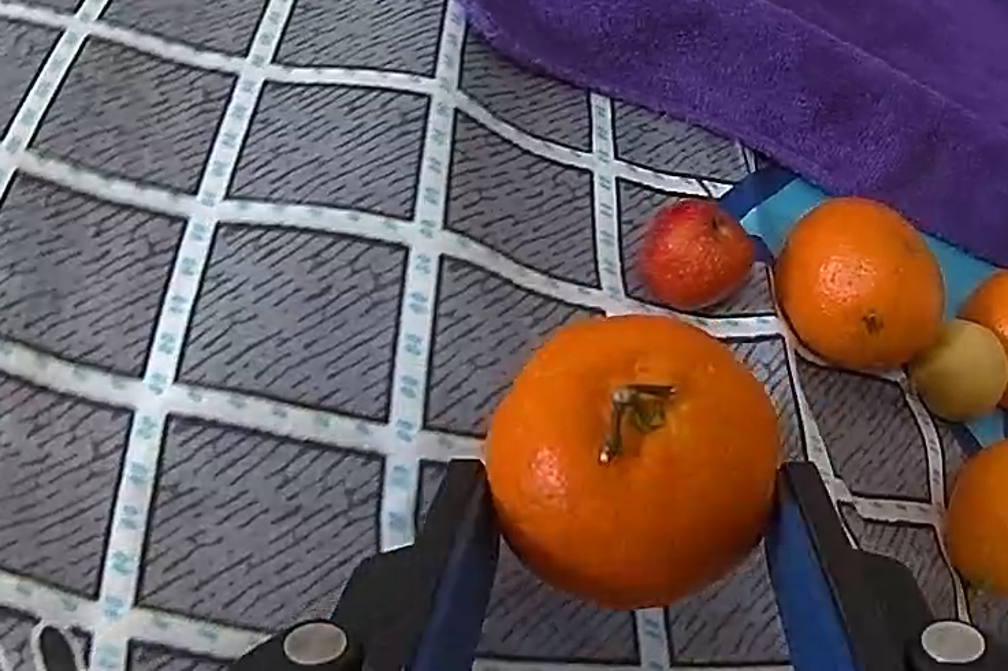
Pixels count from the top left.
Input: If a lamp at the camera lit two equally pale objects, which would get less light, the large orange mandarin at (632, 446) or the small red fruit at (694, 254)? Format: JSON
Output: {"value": "the small red fruit"}
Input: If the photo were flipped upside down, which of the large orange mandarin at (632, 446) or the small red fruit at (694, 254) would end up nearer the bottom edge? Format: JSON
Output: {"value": "the small red fruit"}
